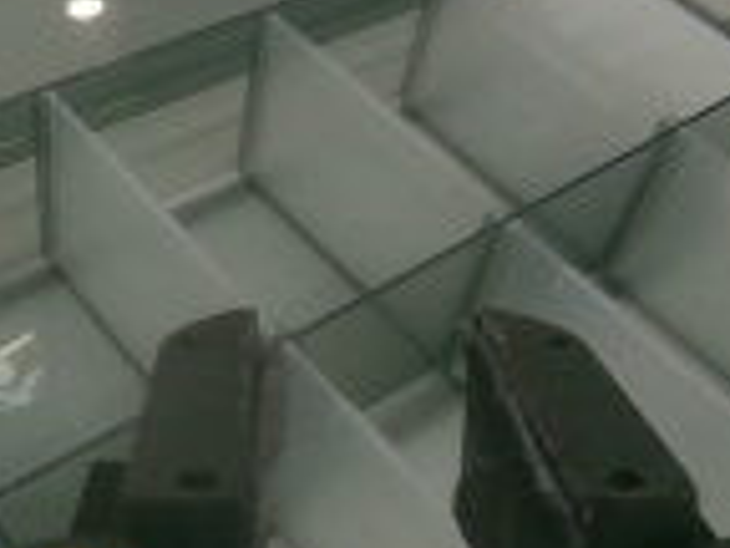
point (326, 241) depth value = 0.222 metres
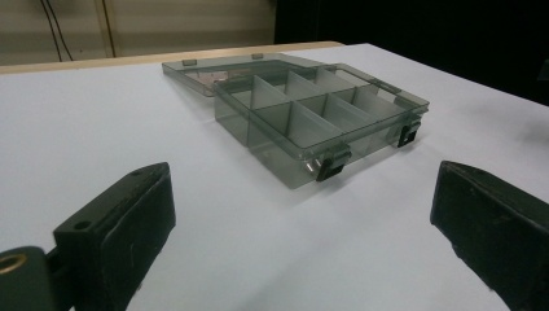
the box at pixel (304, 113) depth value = 0.251 metres
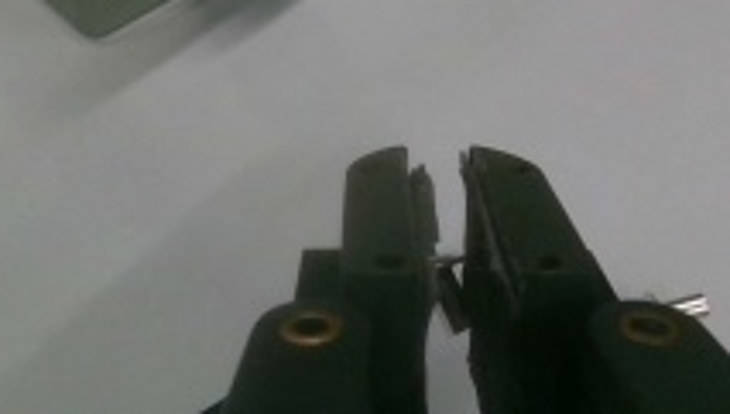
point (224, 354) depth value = 0.129 metres
